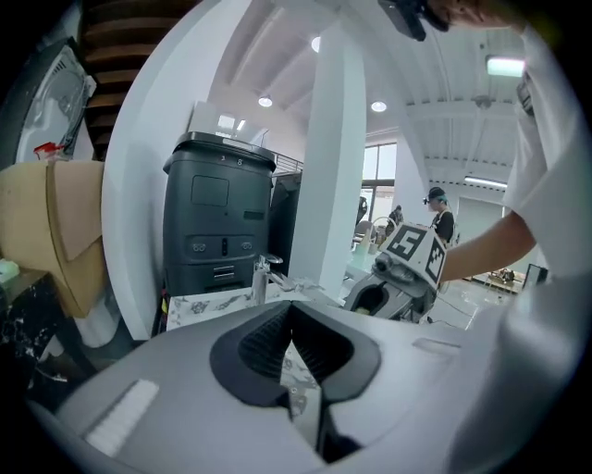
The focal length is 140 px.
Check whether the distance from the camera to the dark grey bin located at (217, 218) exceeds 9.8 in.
Yes
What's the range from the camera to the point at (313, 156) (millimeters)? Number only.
643
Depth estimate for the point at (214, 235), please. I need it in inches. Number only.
23.1
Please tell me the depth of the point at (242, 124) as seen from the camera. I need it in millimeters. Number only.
4296
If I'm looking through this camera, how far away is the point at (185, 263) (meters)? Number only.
0.530
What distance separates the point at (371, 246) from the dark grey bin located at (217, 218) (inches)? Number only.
48.2
